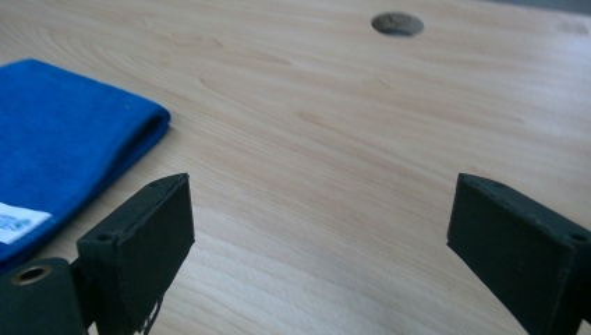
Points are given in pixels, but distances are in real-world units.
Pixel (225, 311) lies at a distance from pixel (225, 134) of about 0.114 m.
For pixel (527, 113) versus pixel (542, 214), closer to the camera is pixel (542, 214).
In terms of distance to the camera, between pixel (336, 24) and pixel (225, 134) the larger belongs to pixel (336, 24).
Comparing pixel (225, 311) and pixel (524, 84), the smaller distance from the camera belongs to pixel (225, 311).
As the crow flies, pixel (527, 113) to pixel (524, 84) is 0.035 m.
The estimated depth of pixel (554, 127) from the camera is 0.200 m.
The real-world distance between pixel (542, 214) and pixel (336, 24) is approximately 0.272 m.
